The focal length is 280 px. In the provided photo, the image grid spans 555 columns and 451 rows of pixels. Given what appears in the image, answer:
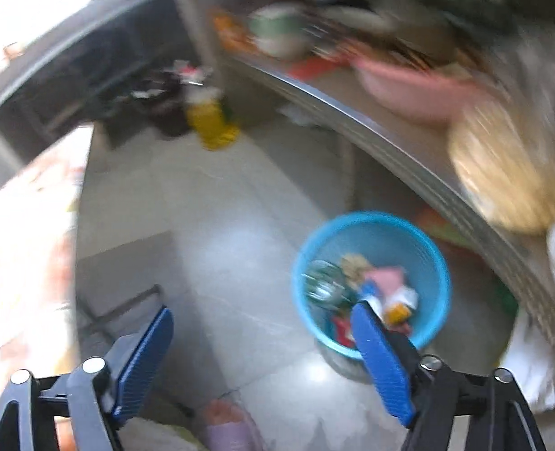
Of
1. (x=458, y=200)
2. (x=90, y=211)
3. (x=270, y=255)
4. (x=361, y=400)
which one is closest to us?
(x=458, y=200)

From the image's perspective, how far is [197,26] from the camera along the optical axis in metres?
0.754

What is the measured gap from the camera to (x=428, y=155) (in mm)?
340

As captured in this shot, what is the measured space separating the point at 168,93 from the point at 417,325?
46.73 inches

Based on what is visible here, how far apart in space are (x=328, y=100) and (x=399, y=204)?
39.5 cm

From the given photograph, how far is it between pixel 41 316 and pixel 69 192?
0.574 ft

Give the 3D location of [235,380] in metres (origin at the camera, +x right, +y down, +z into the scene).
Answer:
(-0.092, 0.344, 0.548)

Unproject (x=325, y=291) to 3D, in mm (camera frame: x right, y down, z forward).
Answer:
(74, 100, 416)

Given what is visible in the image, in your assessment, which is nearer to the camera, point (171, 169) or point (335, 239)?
point (335, 239)

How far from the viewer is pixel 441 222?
0.537 meters

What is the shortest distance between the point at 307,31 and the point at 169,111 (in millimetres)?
736

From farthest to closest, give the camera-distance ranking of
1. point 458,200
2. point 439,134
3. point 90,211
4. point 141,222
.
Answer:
point 90,211
point 141,222
point 439,134
point 458,200

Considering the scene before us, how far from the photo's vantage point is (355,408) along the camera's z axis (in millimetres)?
464

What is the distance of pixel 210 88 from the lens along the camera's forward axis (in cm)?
92.0

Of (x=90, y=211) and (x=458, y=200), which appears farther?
(x=90, y=211)

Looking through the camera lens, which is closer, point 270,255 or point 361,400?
point 361,400

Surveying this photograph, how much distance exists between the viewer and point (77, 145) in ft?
1.216

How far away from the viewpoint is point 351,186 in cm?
64.6

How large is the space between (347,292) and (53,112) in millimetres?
1718

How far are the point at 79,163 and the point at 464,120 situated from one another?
1.776 feet

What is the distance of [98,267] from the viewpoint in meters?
0.832

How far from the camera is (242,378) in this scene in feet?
1.799

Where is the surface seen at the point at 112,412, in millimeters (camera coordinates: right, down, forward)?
(-41, 47, 49)
